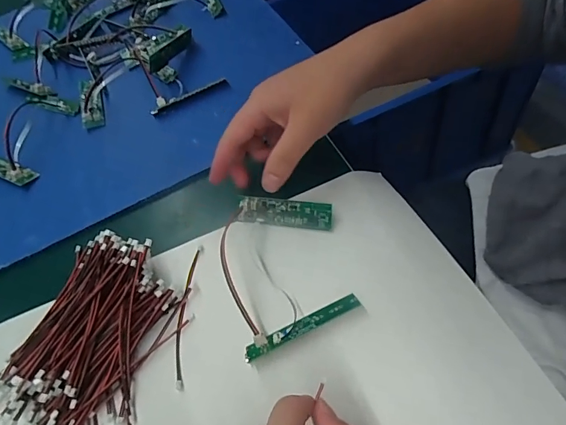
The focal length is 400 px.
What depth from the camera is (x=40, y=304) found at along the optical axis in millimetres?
328

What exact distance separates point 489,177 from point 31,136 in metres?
0.49

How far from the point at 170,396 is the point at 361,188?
21.3cm

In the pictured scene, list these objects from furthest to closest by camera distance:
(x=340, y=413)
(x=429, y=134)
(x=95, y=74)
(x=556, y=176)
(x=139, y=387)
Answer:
(x=429, y=134)
(x=95, y=74)
(x=556, y=176)
(x=139, y=387)
(x=340, y=413)

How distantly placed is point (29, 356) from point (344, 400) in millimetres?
208

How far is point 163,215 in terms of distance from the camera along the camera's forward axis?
0.37 meters

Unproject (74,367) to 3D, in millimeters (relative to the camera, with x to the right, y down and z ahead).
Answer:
(-138, 102, 265)

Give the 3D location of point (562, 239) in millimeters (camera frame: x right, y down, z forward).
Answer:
(214, 21, 308)

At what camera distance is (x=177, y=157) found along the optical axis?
1.270ft

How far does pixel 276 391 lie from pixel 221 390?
0.123 ft

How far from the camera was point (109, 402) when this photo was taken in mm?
272

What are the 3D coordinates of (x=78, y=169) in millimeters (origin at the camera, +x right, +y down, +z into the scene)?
(-204, -43, 401)

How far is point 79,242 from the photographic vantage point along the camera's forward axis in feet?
1.15

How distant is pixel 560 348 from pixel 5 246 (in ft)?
1.60

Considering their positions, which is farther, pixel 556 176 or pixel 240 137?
pixel 556 176

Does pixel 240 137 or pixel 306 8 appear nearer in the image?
pixel 240 137

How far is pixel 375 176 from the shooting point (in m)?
0.35

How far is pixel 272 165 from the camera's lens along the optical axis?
0.29 metres

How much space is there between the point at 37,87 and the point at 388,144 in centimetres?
59.1

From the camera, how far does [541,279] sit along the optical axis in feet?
1.08

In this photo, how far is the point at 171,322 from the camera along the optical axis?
29.4 centimetres

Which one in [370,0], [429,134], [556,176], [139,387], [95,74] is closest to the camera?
[139,387]

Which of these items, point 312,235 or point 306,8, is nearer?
point 312,235
